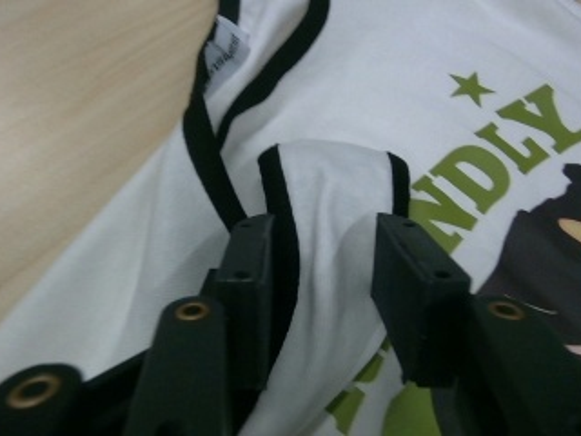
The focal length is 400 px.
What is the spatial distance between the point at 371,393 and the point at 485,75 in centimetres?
14.2

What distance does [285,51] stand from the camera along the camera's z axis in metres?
0.168

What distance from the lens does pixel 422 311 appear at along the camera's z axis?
0.072 m

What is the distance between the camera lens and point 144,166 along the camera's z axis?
0.141 meters

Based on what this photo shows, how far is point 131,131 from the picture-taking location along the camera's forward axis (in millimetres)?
148

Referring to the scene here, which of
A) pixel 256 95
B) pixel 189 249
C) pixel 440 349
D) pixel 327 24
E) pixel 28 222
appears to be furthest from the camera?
pixel 327 24

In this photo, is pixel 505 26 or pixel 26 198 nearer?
pixel 26 198

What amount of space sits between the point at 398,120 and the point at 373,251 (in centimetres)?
7.0

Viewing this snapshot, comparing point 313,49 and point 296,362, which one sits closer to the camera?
point 296,362

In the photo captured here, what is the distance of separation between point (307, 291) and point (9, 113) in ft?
0.449

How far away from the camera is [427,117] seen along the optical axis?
154mm

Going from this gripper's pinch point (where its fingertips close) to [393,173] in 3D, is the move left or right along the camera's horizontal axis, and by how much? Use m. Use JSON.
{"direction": "right", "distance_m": 0.022}

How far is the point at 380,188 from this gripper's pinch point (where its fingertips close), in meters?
0.023

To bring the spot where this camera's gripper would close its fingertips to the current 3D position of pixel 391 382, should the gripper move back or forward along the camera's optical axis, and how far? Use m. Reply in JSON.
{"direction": "back", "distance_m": 0.018}

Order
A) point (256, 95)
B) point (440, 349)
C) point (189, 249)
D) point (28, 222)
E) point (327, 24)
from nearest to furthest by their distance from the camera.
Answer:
point (440, 349), point (189, 249), point (28, 222), point (256, 95), point (327, 24)

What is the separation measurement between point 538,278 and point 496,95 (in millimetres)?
80

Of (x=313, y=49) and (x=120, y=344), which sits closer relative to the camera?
(x=120, y=344)

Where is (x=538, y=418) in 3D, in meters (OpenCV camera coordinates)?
(0.029, 0.024, 0.046)

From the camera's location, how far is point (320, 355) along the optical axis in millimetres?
89

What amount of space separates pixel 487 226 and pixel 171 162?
10.7 cm

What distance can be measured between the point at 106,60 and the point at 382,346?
0.157 metres

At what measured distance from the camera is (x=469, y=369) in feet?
0.221

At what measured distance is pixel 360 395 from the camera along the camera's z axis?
0.089 meters

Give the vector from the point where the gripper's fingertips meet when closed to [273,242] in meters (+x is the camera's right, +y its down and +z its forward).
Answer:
(-0.014, -0.002, -0.018)

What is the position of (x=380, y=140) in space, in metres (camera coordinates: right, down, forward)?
(0.034, -0.029, 0.148)

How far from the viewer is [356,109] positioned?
0.156 m

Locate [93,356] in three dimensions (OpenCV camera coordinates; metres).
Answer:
(-0.055, 0.039, 0.109)
